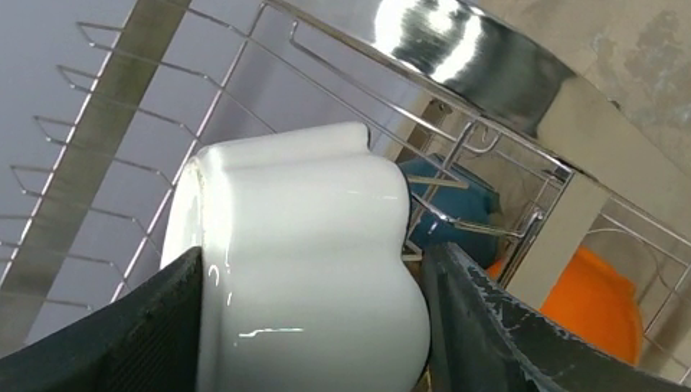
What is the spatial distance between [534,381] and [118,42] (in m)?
0.302

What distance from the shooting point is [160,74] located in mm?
513

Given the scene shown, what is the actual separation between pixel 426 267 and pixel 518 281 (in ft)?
0.132

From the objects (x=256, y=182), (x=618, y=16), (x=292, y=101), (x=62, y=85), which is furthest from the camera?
(x=292, y=101)

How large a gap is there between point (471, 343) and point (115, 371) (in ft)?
0.176

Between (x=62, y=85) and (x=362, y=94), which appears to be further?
(x=362, y=94)

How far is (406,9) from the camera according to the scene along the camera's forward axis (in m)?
0.143

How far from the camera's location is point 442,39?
0.460 feet

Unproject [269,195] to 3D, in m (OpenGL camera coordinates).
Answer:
(-0.017, 0.000, -0.144)

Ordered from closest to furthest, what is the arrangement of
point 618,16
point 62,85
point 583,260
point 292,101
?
point 583,260, point 62,85, point 618,16, point 292,101

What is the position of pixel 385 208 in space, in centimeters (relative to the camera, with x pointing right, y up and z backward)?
(0.9, -0.3, -14.4)

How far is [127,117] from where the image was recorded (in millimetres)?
343

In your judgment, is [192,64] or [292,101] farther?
[292,101]

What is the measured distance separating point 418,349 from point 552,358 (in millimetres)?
50

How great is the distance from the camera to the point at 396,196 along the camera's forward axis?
5.76 inches

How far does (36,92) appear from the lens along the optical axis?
46.3 cm

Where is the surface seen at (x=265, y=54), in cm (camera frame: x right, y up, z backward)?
(-7.3, 12.9, -55.8)

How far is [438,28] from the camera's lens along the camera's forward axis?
140 millimetres

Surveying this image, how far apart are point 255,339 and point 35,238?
0.273 meters

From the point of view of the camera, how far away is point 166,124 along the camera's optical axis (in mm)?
541

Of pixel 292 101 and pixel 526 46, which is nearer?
pixel 526 46

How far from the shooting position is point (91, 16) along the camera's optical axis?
1.490 feet

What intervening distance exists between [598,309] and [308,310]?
0.299 m
